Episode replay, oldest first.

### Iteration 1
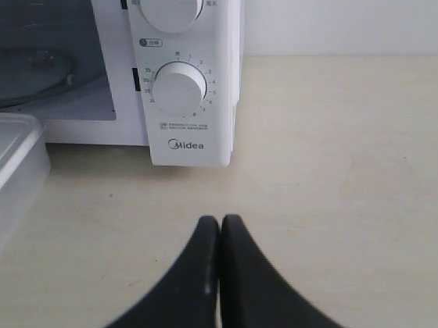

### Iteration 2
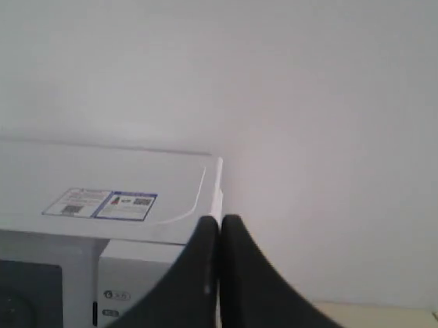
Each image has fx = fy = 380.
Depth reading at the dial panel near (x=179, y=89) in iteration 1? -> About 323 mm.
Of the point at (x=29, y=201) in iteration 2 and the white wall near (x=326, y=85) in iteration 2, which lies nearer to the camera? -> The point at (x=29, y=201) in iteration 2 is nearer.
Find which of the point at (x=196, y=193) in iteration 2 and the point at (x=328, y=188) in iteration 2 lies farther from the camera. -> The point at (x=328, y=188) in iteration 2 sits farther back.
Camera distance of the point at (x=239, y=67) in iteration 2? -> 537 mm or so.
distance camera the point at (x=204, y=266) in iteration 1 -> Looks like 87 mm.
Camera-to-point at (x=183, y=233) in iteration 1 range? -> The depth is 348 mm.
